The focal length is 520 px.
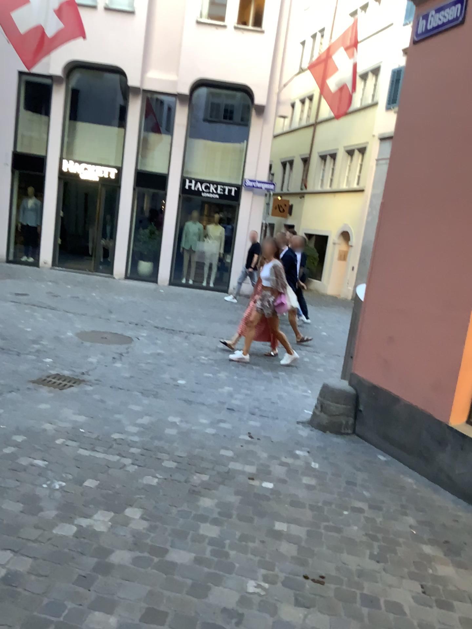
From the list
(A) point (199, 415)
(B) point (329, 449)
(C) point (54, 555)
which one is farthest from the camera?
(A) point (199, 415)

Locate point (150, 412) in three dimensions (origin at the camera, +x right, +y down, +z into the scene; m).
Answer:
(-0.69, 0.85, 4.23)

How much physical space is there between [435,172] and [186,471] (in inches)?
107

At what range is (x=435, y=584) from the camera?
232cm

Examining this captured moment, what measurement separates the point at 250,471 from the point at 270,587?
1196 millimetres

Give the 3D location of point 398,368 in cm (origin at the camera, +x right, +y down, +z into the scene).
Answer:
(126, 47, 403)

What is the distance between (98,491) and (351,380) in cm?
253

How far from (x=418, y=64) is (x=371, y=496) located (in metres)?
3.20

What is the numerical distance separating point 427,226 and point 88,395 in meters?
3.04

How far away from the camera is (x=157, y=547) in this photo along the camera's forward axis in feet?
7.59

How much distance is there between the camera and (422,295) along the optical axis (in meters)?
3.82

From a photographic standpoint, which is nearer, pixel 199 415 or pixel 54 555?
pixel 54 555

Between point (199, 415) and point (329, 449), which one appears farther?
point (199, 415)

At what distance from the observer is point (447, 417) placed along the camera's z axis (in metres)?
3.47

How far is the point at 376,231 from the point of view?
4.38 metres

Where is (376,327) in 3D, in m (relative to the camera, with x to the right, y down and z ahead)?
(1.17, 0.16, 4.34)

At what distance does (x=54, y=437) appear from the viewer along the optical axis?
11.2ft

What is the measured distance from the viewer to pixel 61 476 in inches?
113

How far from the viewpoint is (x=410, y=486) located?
3496mm

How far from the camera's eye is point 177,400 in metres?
4.68

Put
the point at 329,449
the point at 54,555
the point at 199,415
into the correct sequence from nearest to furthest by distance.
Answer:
the point at 54,555 < the point at 329,449 < the point at 199,415

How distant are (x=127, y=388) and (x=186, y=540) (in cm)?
256
